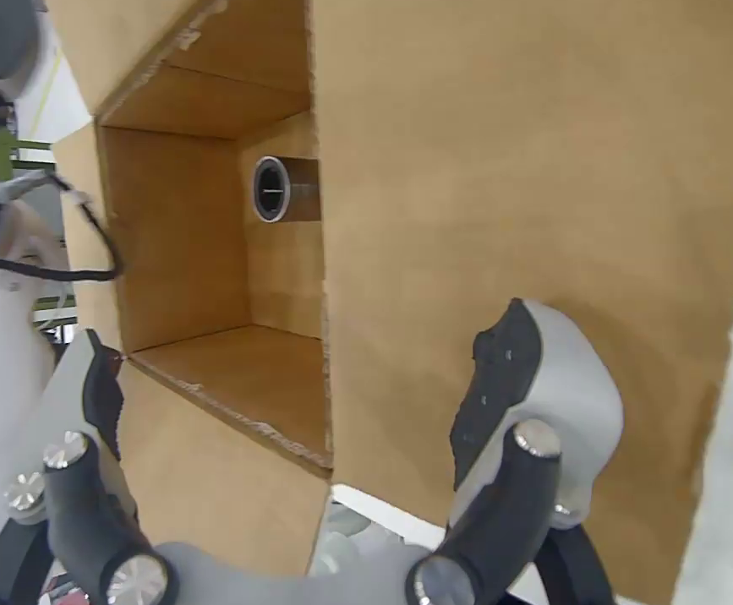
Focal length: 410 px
Query: What's the distance to pixel (x=221, y=115) from the camera position?
(A) 18.9 centimeters
(B) 36.4 centimeters
(C) 9.8 centimeters
Result: (B)
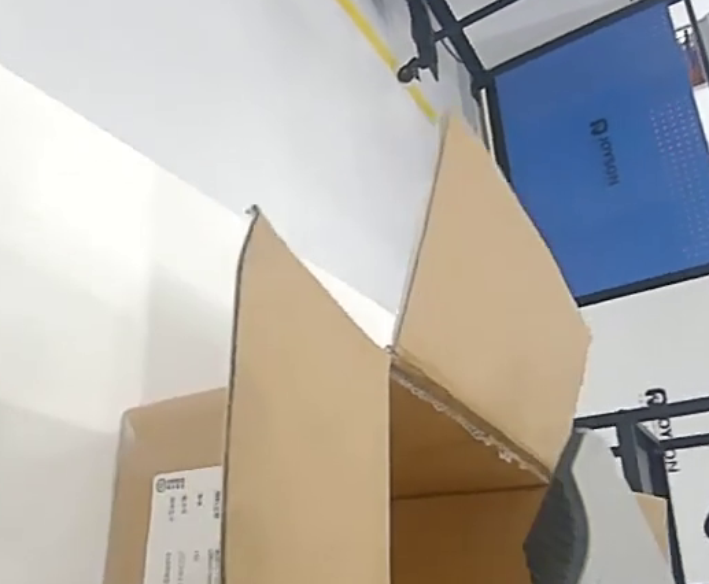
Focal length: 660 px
Query: What's the distance to pixel (x=424, y=492) from the camera position?
(A) 54.0 centimeters
(B) 215.1 centimeters
(C) 107.8 centimeters
(D) 429.3 centimeters
Result: (A)
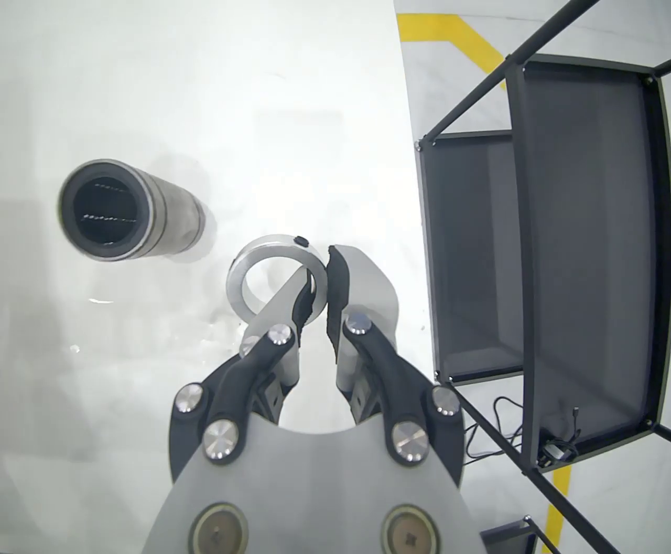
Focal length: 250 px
Query: What's the distance to pixel (x=568, y=290) from the camera position?
(A) 20.1 centimeters
(B) 43.7 centimeters
(C) 4.2 centimeters
(D) 9.2 centimeters
Result: (B)
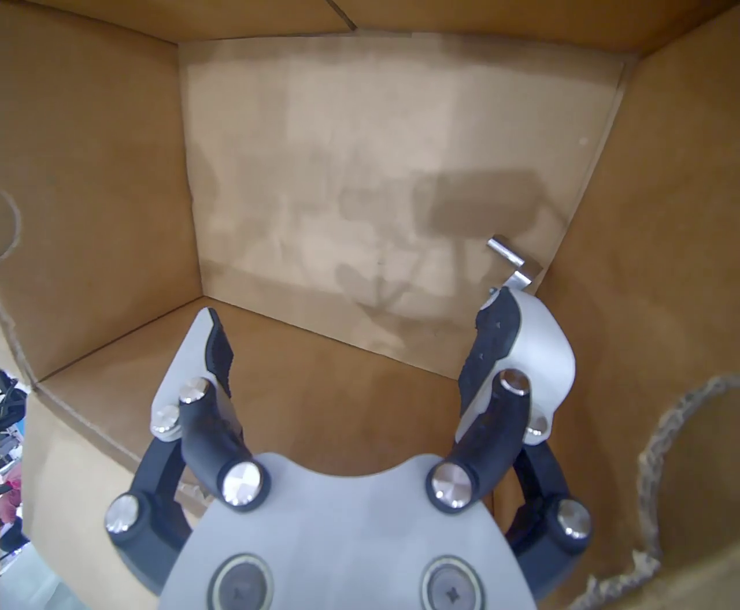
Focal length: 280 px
Query: What's the distance to pixel (x=615, y=343) from the camera position?
(A) 4.5 centimeters
(B) 8.9 centimeters
Result: (B)
